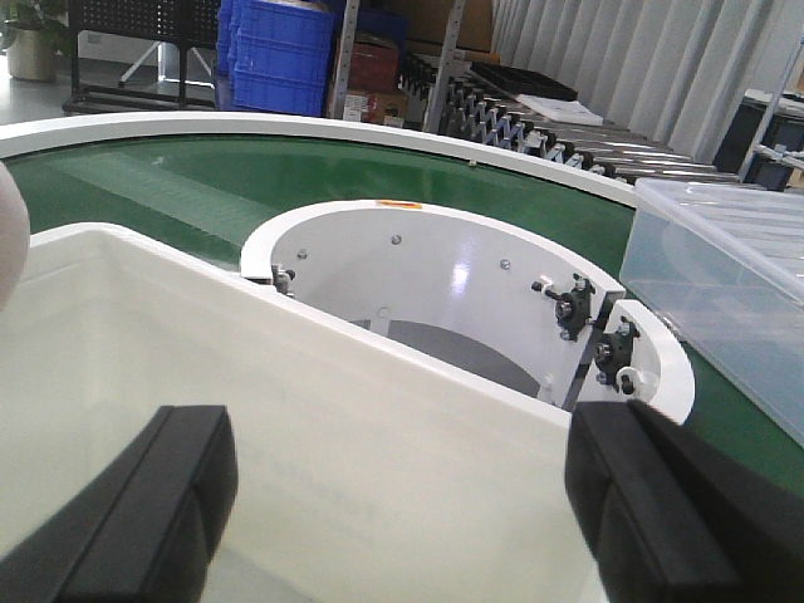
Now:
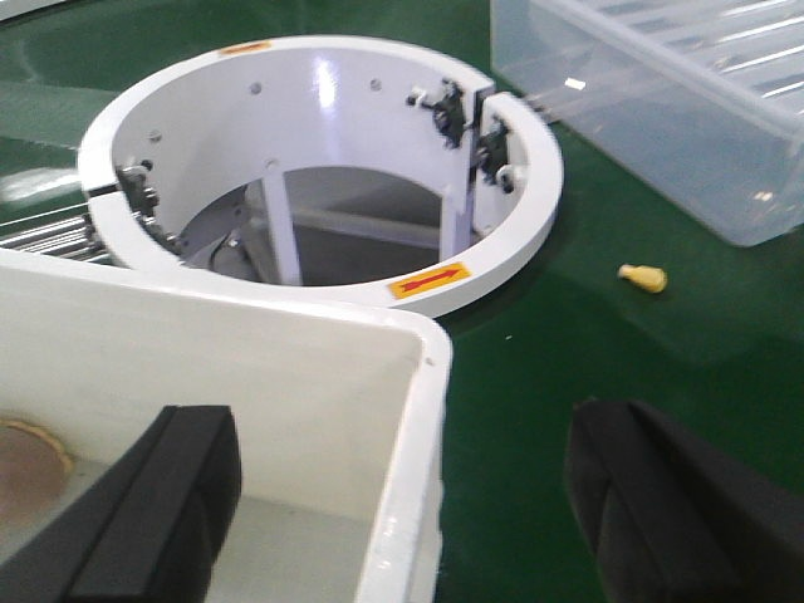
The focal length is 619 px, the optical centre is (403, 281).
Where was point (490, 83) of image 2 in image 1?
[621, 289]
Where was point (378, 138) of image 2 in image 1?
[492, 313]
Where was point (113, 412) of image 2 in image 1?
[251, 473]
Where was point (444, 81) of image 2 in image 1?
[575, 275]
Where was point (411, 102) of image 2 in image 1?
[536, 288]
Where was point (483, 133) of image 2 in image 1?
[607, 331]
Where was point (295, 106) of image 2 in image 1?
[425, 264]
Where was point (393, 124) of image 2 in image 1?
[512, 304]
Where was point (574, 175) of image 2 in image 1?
[701, 394]
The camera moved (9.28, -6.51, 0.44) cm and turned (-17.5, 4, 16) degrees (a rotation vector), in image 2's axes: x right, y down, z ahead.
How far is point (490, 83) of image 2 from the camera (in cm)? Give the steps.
Match in image 1: (621, 289)
Lens distortion: small
Without the rotation = (621, 289) rotated by (17.5, -4, -16) degrees = (551, 41)
Parallax in x = 551 − 490 = 61 px
Pixels from centre = 551 − 403 = 148 px
Depth = (focal length × move right − pixels from centre × move ahead) ÷ parallax = (619 × 9.28 − 148 × 0.44) ÷ 61 = (5744.32 − 65.12) ÷ 61 = 5679.2 ÷ 61 = 93.1 cm
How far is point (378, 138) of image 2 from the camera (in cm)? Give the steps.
Match in image 1: (492, 313)
Lens distortion: small
Without the rotation = (492, 313) rotated by (17.5, -4, -16) degrees = (430, 102)
Parallax in x = 430 − 378 = 52 px
Pixels from centre = 430 − 403 = 27 px
Depth = (focal length × move right − pixels from centre × move ahead) ÷ parallax = (619 × 9.28 − 27 × 0.44) ÷ 52 = (5744.32 − 11.88) ÷ 52 = 5732.44 ÷ 52 = 110.2 cm
